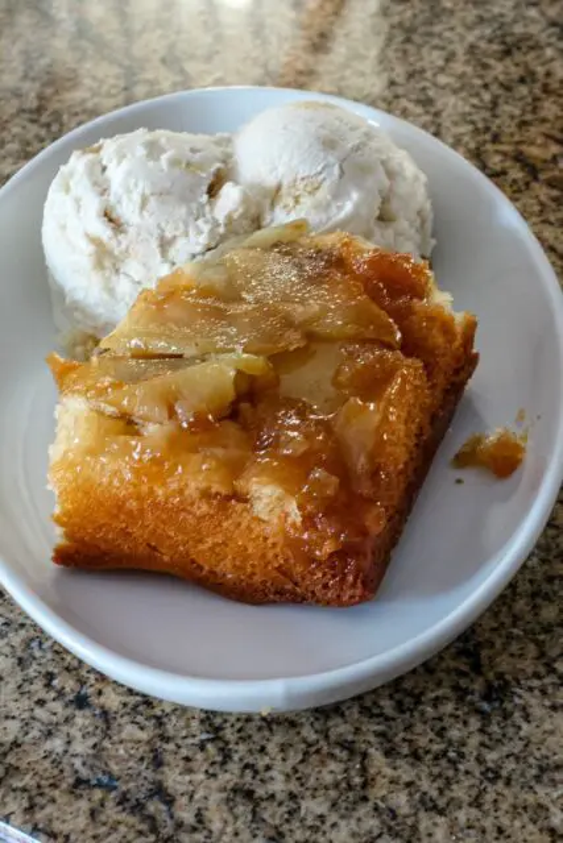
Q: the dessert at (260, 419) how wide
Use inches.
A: 3.1
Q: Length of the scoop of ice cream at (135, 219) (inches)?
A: 2.2
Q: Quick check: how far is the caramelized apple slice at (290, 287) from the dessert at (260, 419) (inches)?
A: 1.4
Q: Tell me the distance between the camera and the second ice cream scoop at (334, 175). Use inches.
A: 13.3
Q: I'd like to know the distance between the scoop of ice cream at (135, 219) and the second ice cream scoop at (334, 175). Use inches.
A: 1.9
